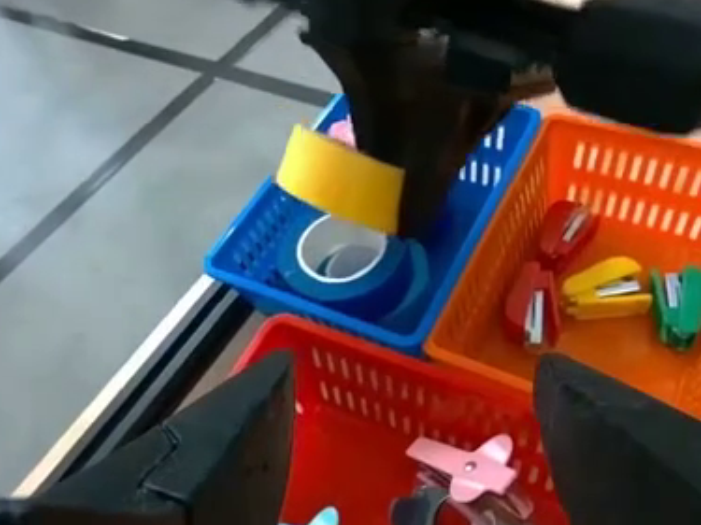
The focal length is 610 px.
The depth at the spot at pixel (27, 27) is 2.544 m.
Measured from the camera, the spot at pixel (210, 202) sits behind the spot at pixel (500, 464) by 1.441 m.
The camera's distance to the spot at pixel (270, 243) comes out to 0.307 m.
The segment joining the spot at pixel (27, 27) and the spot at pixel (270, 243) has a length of 2.754 m.
